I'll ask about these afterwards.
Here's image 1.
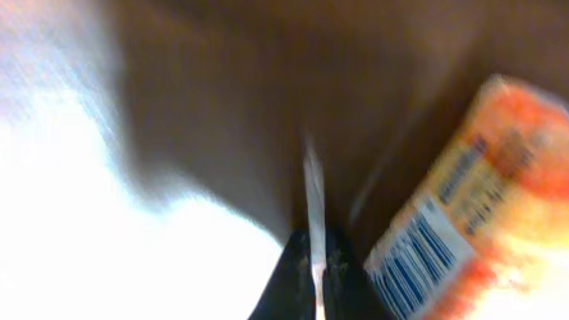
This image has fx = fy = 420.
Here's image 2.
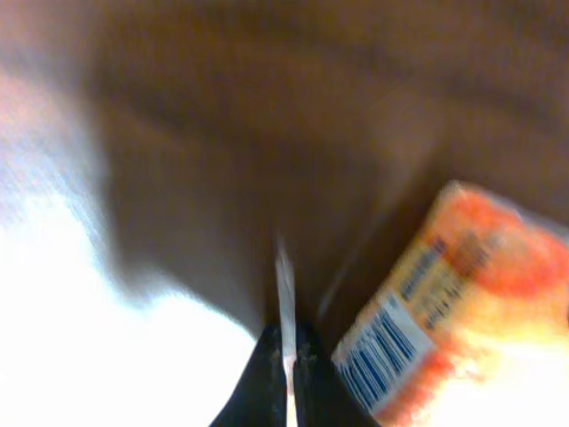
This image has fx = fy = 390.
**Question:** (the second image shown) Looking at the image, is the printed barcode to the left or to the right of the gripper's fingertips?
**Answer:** right

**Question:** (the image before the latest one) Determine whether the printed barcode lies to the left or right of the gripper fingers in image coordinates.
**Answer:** right

